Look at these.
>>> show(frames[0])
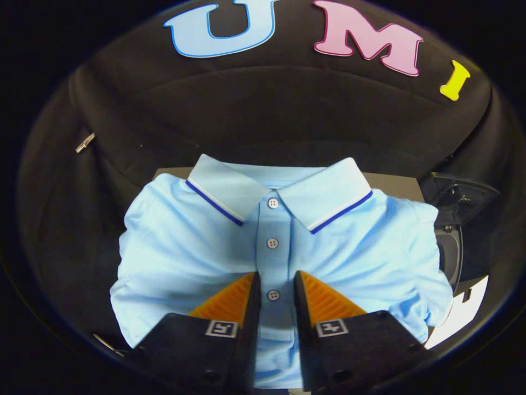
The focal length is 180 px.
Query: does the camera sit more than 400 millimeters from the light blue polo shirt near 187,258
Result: No.
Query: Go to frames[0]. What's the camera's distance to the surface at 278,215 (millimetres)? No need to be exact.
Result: 180 millimeters.
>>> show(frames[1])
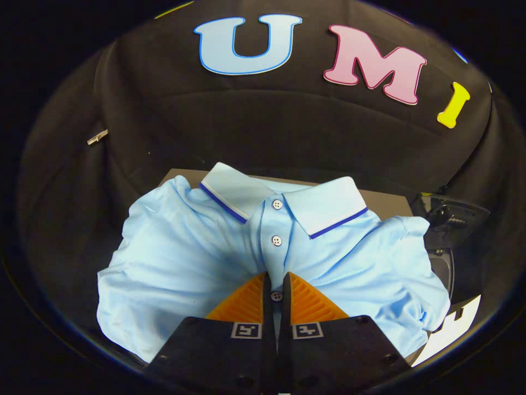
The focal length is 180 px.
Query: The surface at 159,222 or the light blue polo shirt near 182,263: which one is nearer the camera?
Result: The light blue polo shirt near 182,263.
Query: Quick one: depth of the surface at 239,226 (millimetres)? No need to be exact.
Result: 180 millimeters.
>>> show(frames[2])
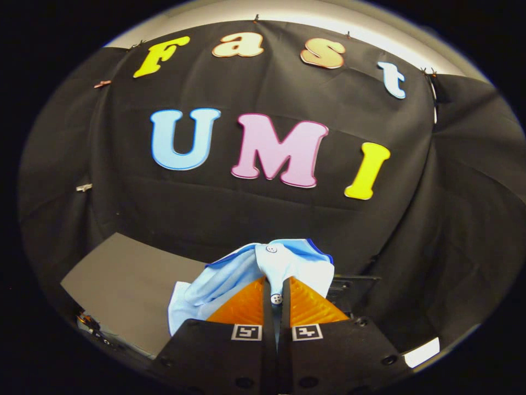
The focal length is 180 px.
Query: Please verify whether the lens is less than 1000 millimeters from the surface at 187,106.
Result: Yes.
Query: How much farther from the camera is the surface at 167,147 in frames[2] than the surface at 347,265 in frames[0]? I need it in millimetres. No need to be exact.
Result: 500 millimeters.
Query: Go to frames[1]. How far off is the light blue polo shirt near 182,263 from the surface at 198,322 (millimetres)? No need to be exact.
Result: 100 millimeters.
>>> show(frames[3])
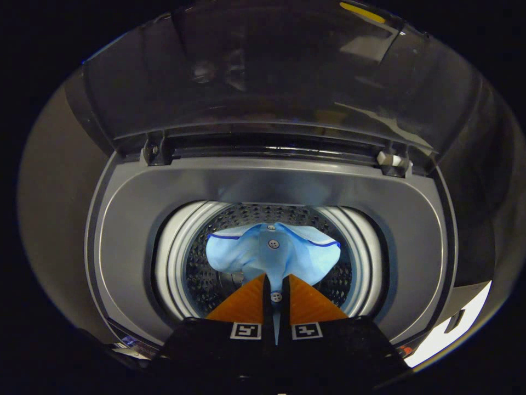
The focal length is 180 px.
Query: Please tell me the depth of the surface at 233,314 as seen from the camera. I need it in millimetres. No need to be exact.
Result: 79 millimeters.
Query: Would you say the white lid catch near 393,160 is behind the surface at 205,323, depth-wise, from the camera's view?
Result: Yes.
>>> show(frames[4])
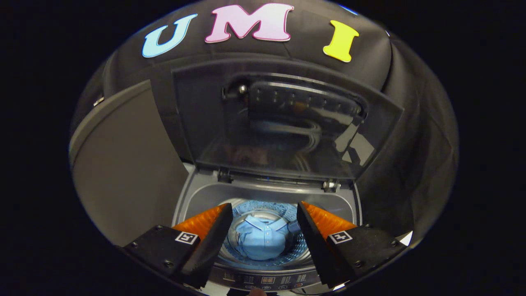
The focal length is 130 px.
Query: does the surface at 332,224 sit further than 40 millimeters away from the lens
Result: Yes.
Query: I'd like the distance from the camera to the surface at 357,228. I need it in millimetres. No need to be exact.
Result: 70 millimeters.
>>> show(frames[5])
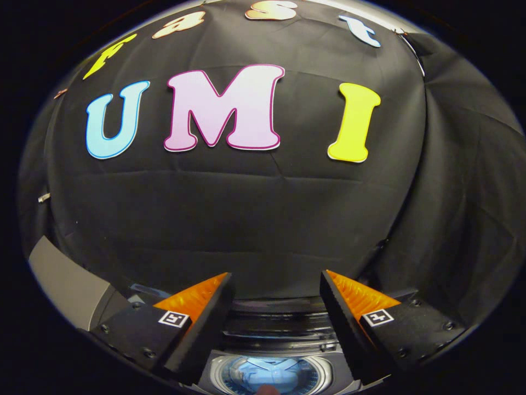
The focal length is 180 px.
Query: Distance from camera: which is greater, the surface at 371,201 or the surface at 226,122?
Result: The surface at 371,201.
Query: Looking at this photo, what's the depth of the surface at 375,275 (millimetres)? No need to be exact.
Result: 902 millimeters.
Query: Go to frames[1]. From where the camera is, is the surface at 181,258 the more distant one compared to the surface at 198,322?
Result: Yes.
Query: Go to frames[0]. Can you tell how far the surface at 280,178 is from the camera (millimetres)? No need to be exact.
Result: 201 millimeters.
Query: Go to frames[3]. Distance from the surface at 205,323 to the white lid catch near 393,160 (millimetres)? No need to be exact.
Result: 147 millimeters.
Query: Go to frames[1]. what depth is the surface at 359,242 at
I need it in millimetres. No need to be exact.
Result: 163 millimeters.
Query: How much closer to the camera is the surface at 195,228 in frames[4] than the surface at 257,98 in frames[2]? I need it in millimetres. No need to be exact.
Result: 487 millimeters.
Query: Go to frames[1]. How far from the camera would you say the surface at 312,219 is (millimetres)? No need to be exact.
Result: 177 millimeters.
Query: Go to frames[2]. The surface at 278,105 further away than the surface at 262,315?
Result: Yes.
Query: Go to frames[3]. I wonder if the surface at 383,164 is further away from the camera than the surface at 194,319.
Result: Yes.
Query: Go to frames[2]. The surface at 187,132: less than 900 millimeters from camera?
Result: Yes.
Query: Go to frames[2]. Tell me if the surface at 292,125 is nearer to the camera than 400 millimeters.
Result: No.
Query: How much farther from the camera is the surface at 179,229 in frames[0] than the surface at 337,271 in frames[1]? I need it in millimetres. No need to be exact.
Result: 37 millimeters.
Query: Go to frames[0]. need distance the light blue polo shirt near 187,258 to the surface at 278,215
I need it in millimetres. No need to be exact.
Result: 108 millimeters.
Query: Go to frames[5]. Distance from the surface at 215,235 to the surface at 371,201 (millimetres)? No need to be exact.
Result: 768 millimeters.
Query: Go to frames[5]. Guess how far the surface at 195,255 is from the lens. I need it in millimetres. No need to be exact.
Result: 832 millimeters.
